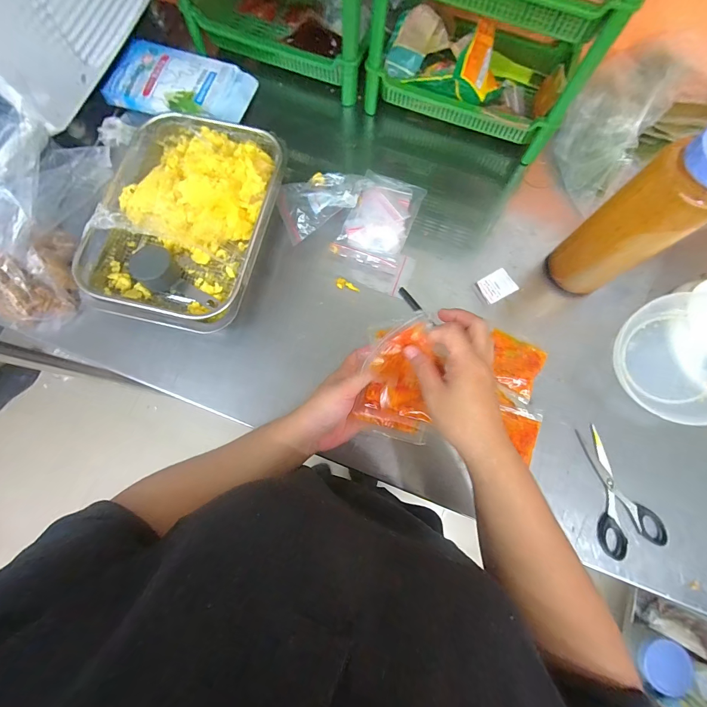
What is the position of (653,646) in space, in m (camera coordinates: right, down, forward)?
(0.822, 0.802, 0.949)

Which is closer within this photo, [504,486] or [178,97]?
[504,486]

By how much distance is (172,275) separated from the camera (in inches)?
18.83

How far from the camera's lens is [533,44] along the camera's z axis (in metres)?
0.560

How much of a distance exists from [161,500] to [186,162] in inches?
16.97

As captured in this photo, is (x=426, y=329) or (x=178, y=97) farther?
(x=178, y=97)

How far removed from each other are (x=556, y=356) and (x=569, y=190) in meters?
0.271

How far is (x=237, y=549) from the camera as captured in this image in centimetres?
27.8

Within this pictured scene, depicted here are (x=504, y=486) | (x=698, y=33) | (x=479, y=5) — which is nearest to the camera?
(x=504, y=486)

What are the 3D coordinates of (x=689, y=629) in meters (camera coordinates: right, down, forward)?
(0.893, 0.733, 0.920)

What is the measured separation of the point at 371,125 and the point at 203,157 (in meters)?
0.297

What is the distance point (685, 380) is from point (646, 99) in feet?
1.314

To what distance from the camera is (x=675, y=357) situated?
464 millimetres

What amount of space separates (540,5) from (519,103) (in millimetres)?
166

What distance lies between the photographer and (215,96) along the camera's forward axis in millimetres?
551

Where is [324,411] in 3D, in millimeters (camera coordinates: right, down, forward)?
(-29, 59, 351)

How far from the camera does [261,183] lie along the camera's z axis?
0.485 meters

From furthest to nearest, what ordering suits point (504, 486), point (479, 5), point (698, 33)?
point (698, 33), point (479, 5), point (504, 486)

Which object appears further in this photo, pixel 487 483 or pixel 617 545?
pixel 617 545

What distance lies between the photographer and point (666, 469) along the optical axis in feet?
1.468

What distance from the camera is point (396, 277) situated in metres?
0.498

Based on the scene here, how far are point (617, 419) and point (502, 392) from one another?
155 millimetres

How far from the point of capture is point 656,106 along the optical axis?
49.4 centimetres
